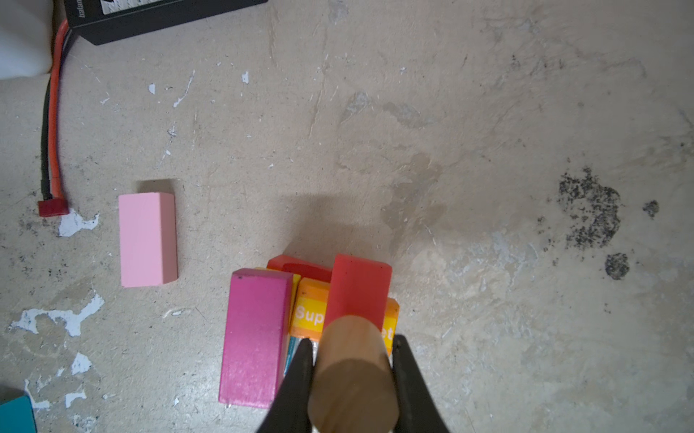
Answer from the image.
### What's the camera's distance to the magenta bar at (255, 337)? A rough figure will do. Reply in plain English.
Somewhere near 120 mm.

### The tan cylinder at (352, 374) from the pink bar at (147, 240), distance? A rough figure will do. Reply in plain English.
About 169 mm.

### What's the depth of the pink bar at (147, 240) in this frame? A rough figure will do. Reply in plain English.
Depth: 167 mm.

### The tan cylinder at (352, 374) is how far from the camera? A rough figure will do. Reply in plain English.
Maybe 73 mm.

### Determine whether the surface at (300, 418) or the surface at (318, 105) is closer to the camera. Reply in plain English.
Going with the surface at (300, 418).

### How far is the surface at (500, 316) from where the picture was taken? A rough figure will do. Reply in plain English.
Depth: 180 mm.

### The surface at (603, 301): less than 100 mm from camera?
Nope

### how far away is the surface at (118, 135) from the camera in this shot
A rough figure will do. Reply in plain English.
185 mm.

